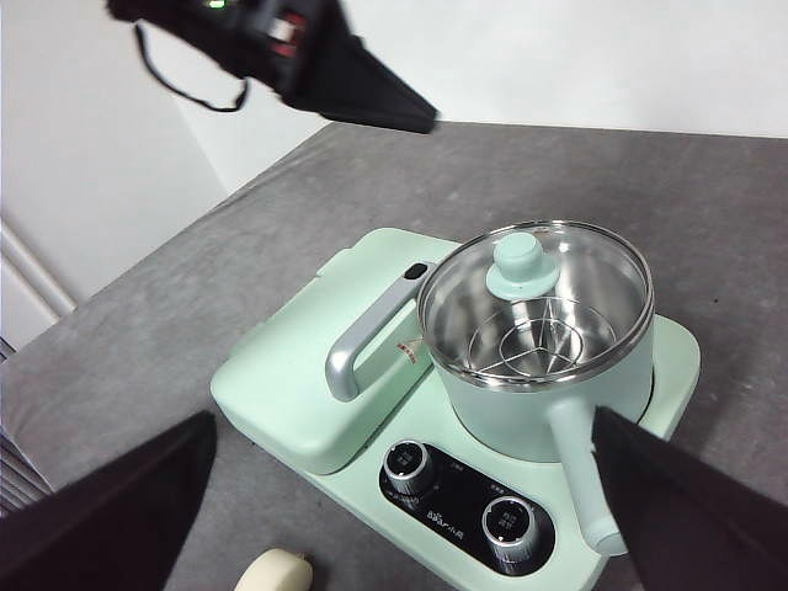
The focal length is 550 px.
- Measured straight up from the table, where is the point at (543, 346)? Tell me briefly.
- Its height is 10.6 centimeters.
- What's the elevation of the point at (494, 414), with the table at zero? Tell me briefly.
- Its height is 10.5 centimeters.
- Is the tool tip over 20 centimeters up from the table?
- yes
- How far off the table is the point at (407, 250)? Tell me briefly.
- It's 8.8 centimeters up.
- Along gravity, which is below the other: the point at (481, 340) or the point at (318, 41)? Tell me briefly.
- It's the point at (481, 340).
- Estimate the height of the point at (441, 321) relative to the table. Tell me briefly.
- Its height is 12.4 centimeters.
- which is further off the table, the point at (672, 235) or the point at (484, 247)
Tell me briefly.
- The point at (484, 247) is higher.
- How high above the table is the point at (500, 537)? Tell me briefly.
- Its height is 7.1 centimeters.
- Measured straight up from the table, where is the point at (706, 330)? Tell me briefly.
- Its height is 0.0 centimeters.
